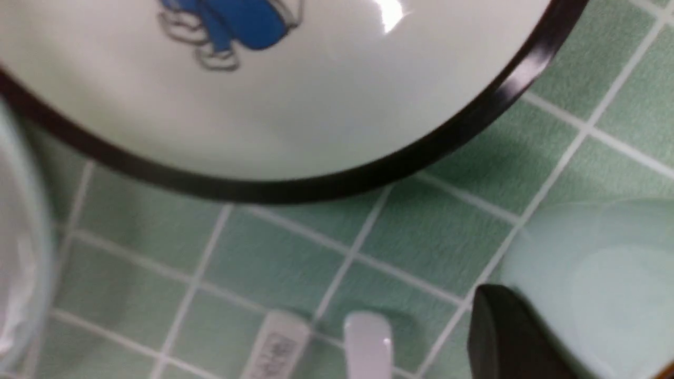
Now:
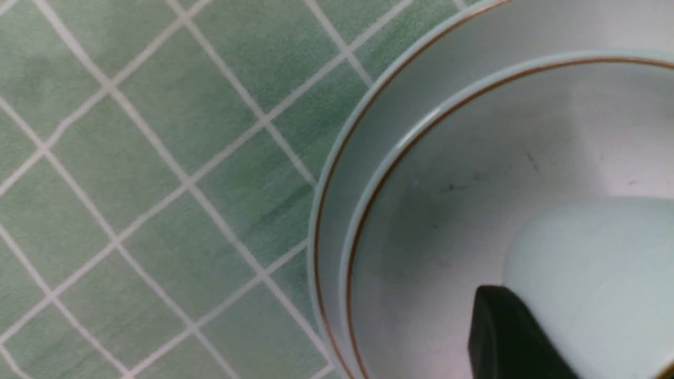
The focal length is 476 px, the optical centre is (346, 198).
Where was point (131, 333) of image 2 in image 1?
out of view
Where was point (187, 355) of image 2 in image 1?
out of view
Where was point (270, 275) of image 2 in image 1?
out of view
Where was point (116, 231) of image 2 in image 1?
out of view
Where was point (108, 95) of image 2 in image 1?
out of view
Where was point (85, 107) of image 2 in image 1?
out of view
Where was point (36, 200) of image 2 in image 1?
out of view
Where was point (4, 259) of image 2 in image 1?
out of view
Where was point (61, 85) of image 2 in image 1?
out of view
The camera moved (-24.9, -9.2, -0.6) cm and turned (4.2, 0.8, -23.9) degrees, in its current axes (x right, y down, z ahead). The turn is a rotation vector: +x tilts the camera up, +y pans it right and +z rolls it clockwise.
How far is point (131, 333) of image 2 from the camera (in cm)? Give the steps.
Match in image 1: out of view, so can't triangulate
Depth by eye ~ 20.7 cm
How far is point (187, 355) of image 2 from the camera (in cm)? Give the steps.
Match in image 1: out of view, so can't triangulate
Depth by eye ~ 20.6 cm
